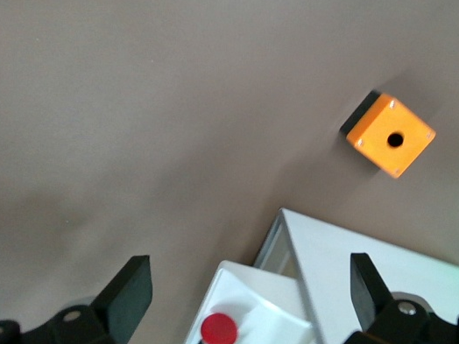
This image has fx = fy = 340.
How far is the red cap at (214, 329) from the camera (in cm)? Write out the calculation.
Real span ≈ 3.6 cm
Opposite edges: (201, 329), (236, 329)
Span in pixels = 236 - 201 = 35 px
Depth = focal length · real span / span in pixels = 340 · 3.6 / 35 = 35.0 cm
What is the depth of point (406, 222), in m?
0.531
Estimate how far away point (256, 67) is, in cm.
42.9
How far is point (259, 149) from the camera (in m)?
0.465
